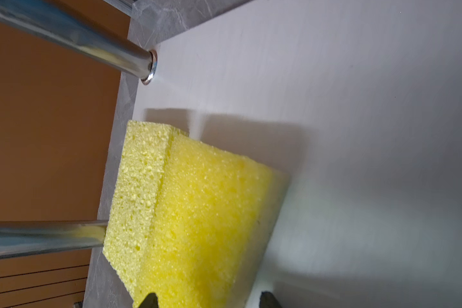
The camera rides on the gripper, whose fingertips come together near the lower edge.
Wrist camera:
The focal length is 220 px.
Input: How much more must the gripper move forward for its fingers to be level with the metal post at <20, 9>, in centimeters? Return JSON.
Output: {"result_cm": 11.8}
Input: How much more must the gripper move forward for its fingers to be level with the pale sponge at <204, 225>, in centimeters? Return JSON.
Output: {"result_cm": 2.3}
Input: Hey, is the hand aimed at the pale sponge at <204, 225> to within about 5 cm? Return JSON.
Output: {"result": true}
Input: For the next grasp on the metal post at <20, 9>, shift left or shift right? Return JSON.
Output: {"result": "left"}
